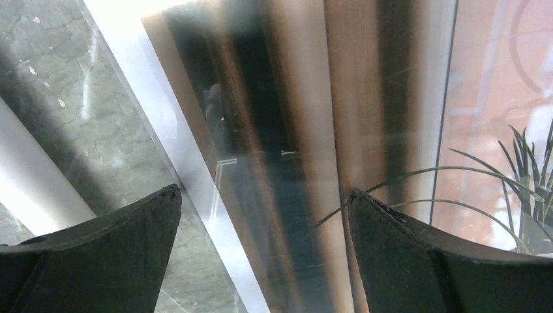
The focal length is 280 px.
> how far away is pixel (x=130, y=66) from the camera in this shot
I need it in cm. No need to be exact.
12
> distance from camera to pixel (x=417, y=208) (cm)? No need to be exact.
16
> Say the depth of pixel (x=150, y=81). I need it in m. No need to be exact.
0.12
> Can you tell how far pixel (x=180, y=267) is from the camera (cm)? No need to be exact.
19
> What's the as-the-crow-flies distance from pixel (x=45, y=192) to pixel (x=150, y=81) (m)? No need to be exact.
0.07
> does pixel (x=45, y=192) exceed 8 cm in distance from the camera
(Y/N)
Y
